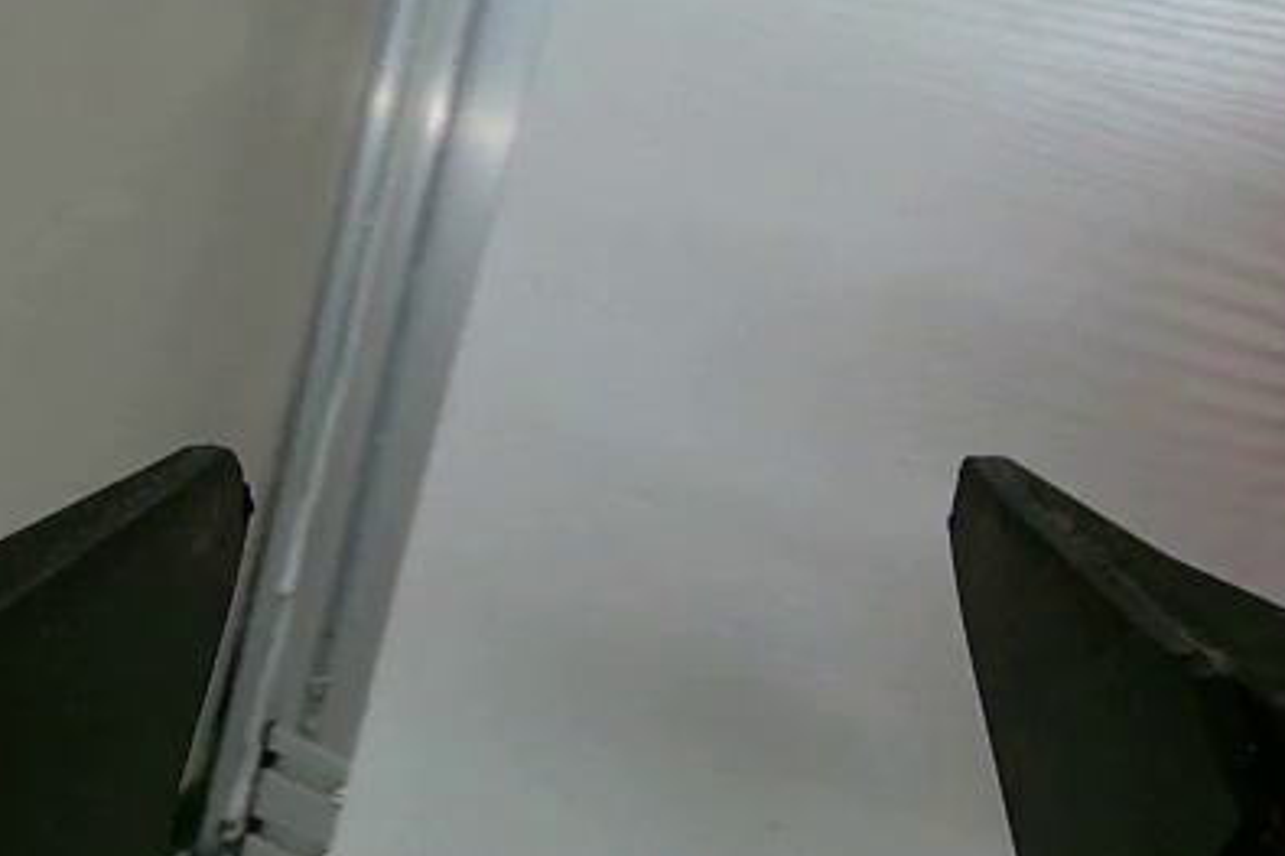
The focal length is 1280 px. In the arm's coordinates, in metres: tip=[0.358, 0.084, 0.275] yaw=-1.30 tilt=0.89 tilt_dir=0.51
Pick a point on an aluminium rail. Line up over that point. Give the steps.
Aluminium rail: pixel (437, 193)
Going straight down, the gripper lands at: (862, 363)
Gap right in the picture ≈ -0.159 m
Gap up in the picture ≈ 0.060 m
Picture right, in the arm's axes = (cos(yaw), sin(yaw)) = (cos(-1.30), sin(-1.30)) = (0.267, -0.964)
Picture up, in the arm's axes = (-sin(yaw), cos(yaw)) = (0.964, 0.267)
Move = gap right · picture right + gap up · picture up = -0.159 · (0.267, -0.964) + 0.060 · (0.964, 0.267) = (0.015, 0.169) m
New position = tip + move = (0.358, 0.084) + (0.015, 0.169) = (0.373, 0.253) m
Distance to move = √(0.015² + 0.169²) = 0.170 m
Lined up before the move (within 0.02 m)? 0.170 ≥ 0.02, so no
